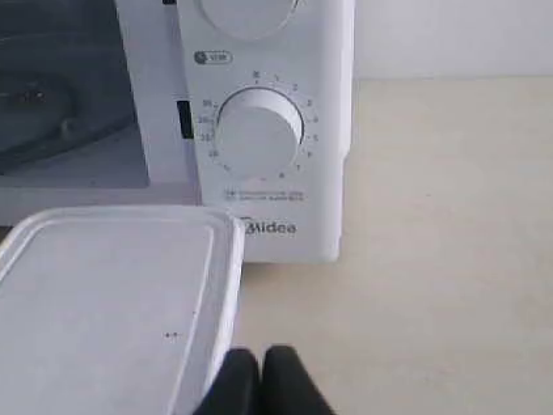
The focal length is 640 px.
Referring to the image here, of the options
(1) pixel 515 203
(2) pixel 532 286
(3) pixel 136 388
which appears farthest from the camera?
(1) pixel 515 203

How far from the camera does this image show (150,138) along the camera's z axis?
14.30 inches

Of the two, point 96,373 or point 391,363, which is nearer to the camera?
point 96,373

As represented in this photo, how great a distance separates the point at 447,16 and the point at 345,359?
40.6 cm

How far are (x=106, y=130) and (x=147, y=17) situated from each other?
0.17 meters

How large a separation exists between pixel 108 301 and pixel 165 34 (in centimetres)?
13.5

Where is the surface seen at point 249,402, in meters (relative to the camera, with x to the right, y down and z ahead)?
(-0.004, 0.028, 0.093)

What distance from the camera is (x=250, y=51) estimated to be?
320 mm

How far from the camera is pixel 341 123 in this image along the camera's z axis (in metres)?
0.35

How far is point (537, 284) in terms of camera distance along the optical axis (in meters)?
0.40

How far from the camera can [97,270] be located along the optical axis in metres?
0.33

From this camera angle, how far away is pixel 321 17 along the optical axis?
0.31 m

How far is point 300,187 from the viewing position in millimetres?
364

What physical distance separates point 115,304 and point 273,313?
0.11 meters

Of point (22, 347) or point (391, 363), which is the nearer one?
point (22, 347)

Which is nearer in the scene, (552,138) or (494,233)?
(494,233)

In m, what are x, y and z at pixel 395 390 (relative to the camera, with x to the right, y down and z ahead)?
(0.062, 0.096, 0.337)

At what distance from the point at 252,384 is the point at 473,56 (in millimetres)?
616

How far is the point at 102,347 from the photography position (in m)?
0.28

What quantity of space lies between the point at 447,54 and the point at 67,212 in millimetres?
434

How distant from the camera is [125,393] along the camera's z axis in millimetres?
262

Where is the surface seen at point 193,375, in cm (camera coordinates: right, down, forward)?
(-3.5, 7.0, 26.8)

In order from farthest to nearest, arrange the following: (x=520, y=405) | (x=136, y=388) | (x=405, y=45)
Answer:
(x=405, y=45) > (x=520, y=405) > (x=136, y=388)
